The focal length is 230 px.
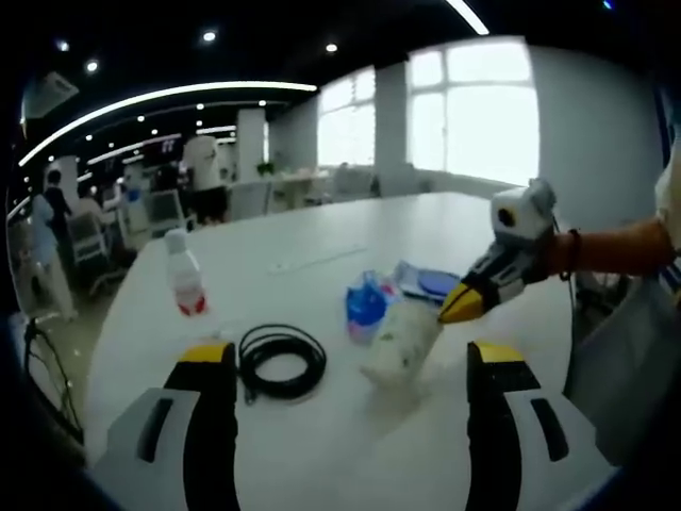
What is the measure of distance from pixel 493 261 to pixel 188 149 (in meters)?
2.662

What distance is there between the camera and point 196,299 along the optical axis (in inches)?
9.53

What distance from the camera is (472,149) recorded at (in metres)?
2.048

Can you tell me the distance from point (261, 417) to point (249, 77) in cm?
479.8

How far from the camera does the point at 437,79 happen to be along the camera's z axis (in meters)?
2.035

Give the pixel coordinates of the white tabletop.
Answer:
[351, 447]

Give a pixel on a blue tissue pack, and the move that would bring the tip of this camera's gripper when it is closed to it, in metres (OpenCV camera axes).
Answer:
(365, 303), offset (0.029, 0.039, 0.243)

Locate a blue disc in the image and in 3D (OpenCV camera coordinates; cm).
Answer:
(426, 281), at (15.5, 6.4, 43.5)

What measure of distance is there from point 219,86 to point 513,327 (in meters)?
4.450

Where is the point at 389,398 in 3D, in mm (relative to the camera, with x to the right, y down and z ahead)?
(46, 169, 213)

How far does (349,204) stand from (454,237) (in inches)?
26.03

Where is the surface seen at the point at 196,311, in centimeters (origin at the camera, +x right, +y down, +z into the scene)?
(-20.4, 8.2, 24.3)

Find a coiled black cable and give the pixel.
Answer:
[281, 362]

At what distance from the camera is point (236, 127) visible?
4.407m

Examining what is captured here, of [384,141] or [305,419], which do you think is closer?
[305,419]

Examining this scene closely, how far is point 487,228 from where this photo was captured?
850 mm

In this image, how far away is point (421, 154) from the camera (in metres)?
2.620

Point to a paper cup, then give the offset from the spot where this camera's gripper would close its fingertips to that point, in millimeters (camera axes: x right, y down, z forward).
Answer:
(399,344), offset (49, 37, 69)

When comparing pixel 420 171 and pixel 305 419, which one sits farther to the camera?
pixel 420 171

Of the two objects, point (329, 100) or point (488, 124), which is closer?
point (488, 124)

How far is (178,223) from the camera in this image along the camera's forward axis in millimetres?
1736

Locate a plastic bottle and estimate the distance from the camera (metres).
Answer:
[184,275], 0.229 metres

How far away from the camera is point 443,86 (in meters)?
2.023
